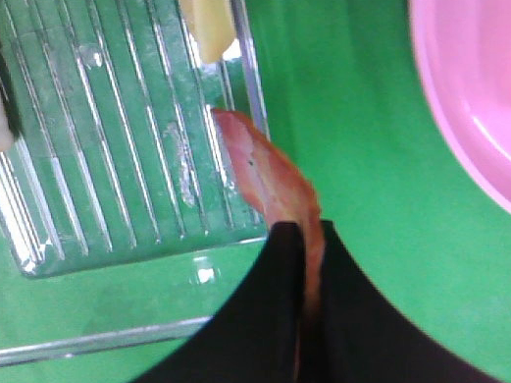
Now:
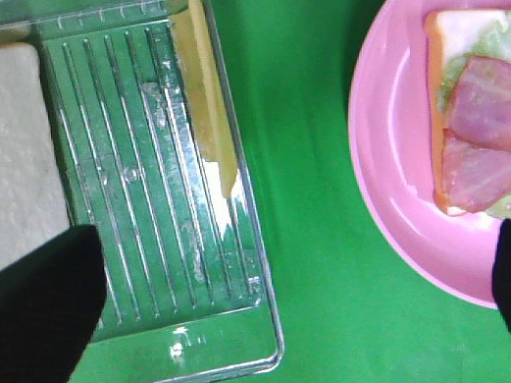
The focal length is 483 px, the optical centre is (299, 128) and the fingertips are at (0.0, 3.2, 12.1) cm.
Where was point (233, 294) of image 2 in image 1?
[234, 222]
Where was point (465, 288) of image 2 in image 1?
out of view
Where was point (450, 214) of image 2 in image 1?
out of view
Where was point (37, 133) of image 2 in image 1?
out of view
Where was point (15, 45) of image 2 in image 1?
out of view
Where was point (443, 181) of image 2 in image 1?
out of view
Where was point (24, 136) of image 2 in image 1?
out of view
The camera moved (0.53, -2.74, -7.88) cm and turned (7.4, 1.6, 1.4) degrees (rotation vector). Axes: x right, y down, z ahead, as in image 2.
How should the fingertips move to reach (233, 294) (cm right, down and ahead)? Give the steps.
Same point in image 1: (234, 222)
Lens distortion: small, but the point shifts too little to triangulate reliably
Depth ≈ 28.7 cm
Right of the camera = (x − centre x) × depth / focal length = (233 − 299) × 28.7 / 483 = -3.9 cm
Down from the camera = (y − centre y) × depth / focal length = (294 − 128) × 28.7 / 483 = 9.9 cm
From the fingertips = (right, down, depth) − fingertips = (-3.9, 9.9, 28.7) − (0.0, 3.2, 12.1) = (-3.9, 6.7, 16.6) cm
Would the fingertips close on that exact spot? no
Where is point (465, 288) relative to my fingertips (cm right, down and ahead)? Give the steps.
Same point in image 1: out of view, so can't triangulate
Depth ≈ 26.6 cm
Right of the camera = (x − centre x) × depth / focal length = (465 − 299) × 26.6 / 483 = 9.1 cm
Down from the camera = (y − centre y) × depth / focal length = (288 − 128) × 26.6 / 483 = 8.8 cm
From the fingertips = (right, down, depth) − fingertips = (9.1, 8.8, 26.6) − (0.0, 3.2, 12.1) = (9.1, 5.6, 14.5) cm
Would the fingertips close on that exact spot? no
